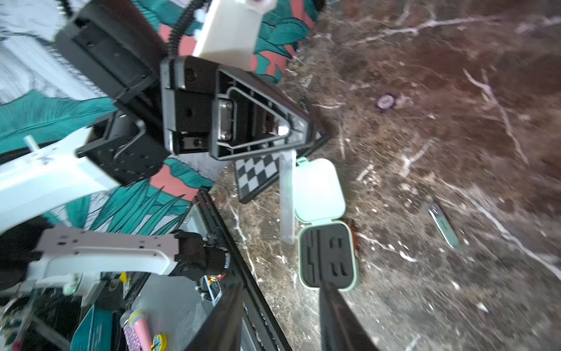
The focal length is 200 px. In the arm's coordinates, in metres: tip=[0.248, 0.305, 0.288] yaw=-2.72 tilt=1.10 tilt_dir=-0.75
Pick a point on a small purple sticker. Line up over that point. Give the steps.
Small purple sticker: pixel (386, 101)
Spot straight below the gripper: (392, 295)
Offset right in the picture ≈ 0.068 m (as if seen from straight overhead; perspective puts the point's pixel left of the landing spot)
Offset up in the picture ≈ 0.317 m
Picture right, in the arm's axes = (cos(yaw), sin(yaw)) = (cos(-2.72), sin(-2.72)) = (-0.912, -0.409)
Picture up, in the arm's axes = (-sin(yaw), cos(yaw)) = (0.409, -0.912)
Move = offset right · picture right + offset up · picture up = 0.068 · (-0.912, -0.409) + 0.317 · (0.409, -0.912) = (0.068, -0.317) m
Goal = tip + move = (0.248, 0.305) + (0.068, -0.317) = (0.316, -0.012) m
Distance to move = √(0.068² + (-0.317)²) = 0.324 m
Lined up to begin with (within 0.02 m)? 0.324 ≥ 0.02, so no
